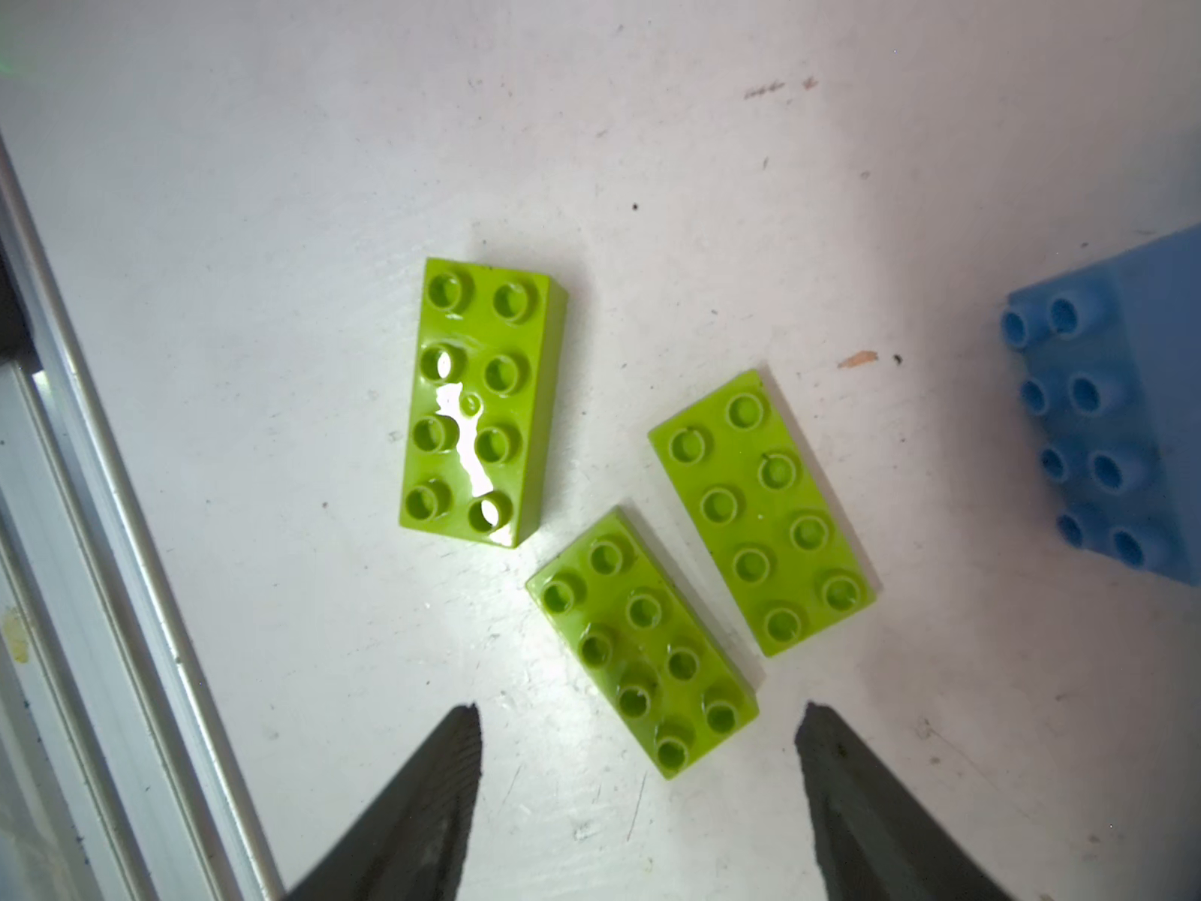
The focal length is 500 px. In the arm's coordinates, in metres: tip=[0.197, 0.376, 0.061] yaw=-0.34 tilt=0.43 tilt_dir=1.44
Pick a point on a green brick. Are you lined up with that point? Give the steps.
Green brick: pixel (609, 598)
Spot straight below the gripper: (642, 644)
Gap right in the image ≈ -0.008 m
Gap up in the image ≈ 0.012 m
Image right, in the arm's axes = (cos(yaw), sin(yaw)) = (cos(-0.34), sin(-0.34)) = (0.943, -0.333)
Image up, in the arm's axes = (-sin(yaw), cos(yaw)) = (0.333, 0.943)
Move = gap right * image right + gap up * image up = -0.008 * (0.943, -0.333) + 0.012 * (0.333, 0.943) = (-0.004, 0.014) m
New position = tip + move = (0.197, 0.376) + (-0.004, 0.014) = (0.193, 0.390) m
Distance to move = sqrt((-0.004)^2 + 0.014^2) = 0.015 m
Lined up (within 0.02 m)? 0.015 < 0.02, so yes
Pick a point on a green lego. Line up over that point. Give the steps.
Green lego: pixel (729, 455)
Spot straight below the gripper: (642, 644)
Gap right in the image ≈ 0.023 m
Gap up in the image ≈ 0.047 m
Image right, in the arm's axes = (cos(yaw), sin(yaw)) = (cos(-0.34), sin(-0.34)) = (0.943, -0.333)
Image up, in the arm's axes = (-sin(yaw), cos(yaw)) = (0.333, 0.943)
Move = gap right * image right + gap up * image up = 0.023 * (0.943, -0.333) + 0.047 * (0.333, 0.943) = (0.037, 0.037) m
New position = tip + move = (0.197, 0.376) + (0.037, 0.037) = (0.234, 0.413) m
Distance to move = sqrt(0.037^2 + 0.037^2) = 0.052 m
Already lined up (within 0.02 m)? 0.052 >= 0.02, so no
